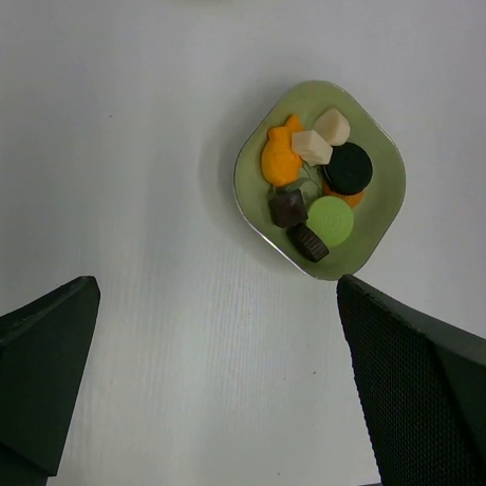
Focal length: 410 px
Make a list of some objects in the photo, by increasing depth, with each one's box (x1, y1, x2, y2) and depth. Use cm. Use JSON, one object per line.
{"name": "white cube", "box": [292, 130, 333, 165], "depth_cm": 33.1}
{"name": "orange fish-shaped toy", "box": [261, 114, 303, 187], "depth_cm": 33.4}
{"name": "dark brown cube", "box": [268, 189, 307, 228], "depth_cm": 33.5}
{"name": "dark brown cube", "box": [286, 224, 330, 262], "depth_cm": 33.9}
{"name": "white cube", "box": [313, 109, 351, 146], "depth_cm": 34.5}
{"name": "light green round disc", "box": [306, 197, 354, 248], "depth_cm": 35.1}
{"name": "black round disc", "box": [323, 143, 373, 195], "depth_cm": 35.4}
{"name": "green plate", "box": [235, 81, 406, 280], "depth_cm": 36.4}
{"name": "orange round disc", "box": [322, 180, 364, 208], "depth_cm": 36.6}

